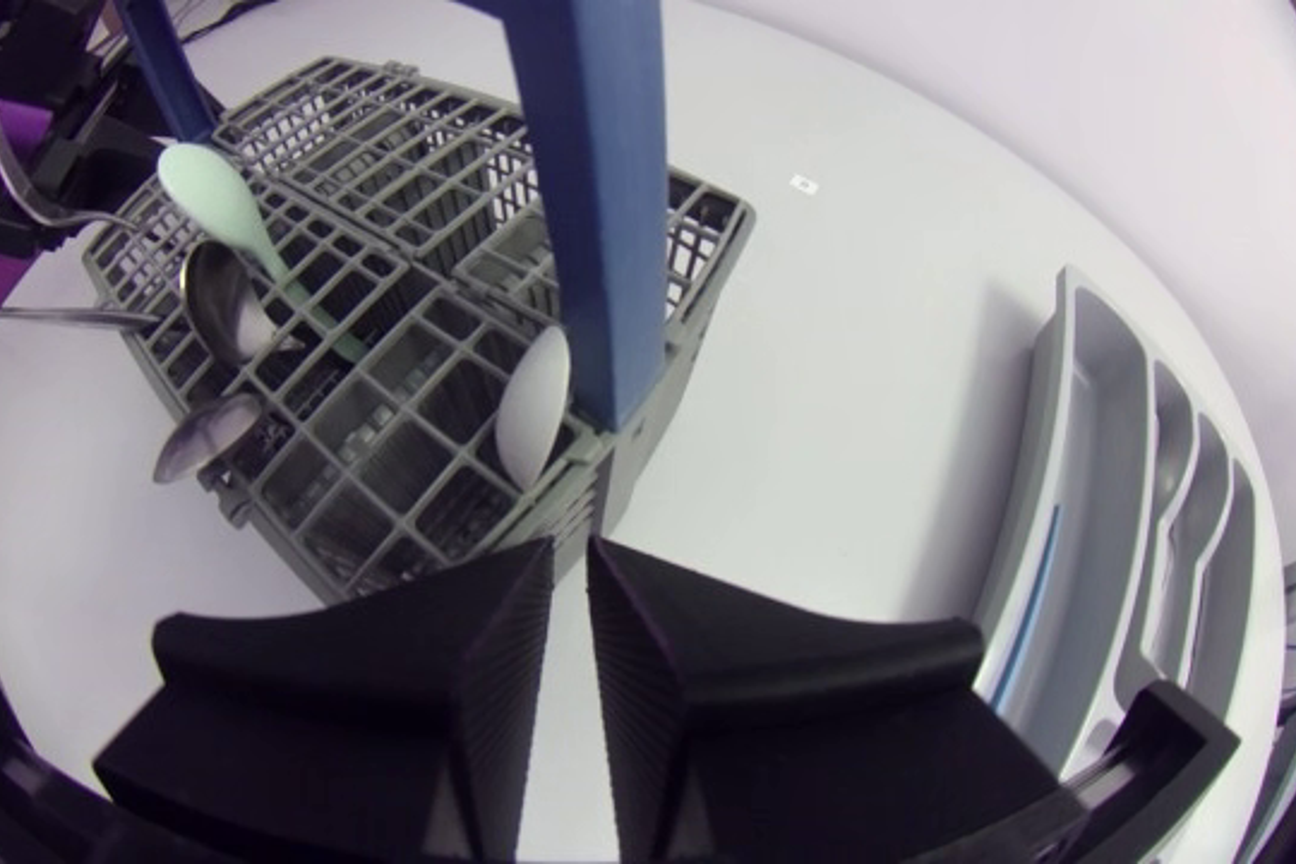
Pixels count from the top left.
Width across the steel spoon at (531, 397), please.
I'd say 0.5 inches.
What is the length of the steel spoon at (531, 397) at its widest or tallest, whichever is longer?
1.1 inches end to end.
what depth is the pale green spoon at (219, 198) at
I'd estimate 4.3 inches.
